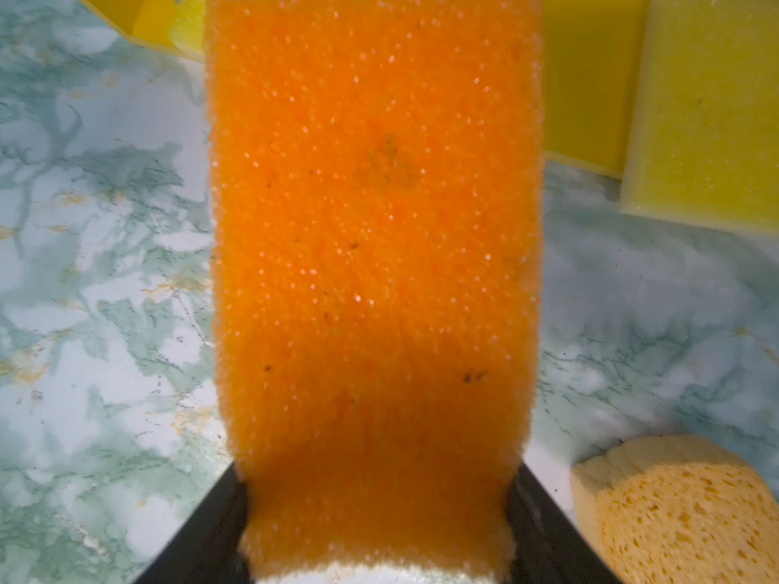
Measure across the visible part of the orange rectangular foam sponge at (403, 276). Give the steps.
Actual size ≈ 6.5 cm
Endpoints: (214, 281), (540, 274)
Size in the image = √((540 - 214)² + (281 - 274)²) = 326 px
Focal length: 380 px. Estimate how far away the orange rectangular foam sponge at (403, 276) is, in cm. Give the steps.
Distance from the camera = focal length × actual size / size in the image = 380 × 6.5 / 326 = 7.6 cm
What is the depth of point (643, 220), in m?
0.207
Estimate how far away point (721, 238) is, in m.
0.199
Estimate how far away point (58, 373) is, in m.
0.260
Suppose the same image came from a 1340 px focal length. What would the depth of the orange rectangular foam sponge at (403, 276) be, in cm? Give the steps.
Distance from the camera = focal length × actual size / size in the image = 1340 × 6.5 / 326 = 26.7 cm
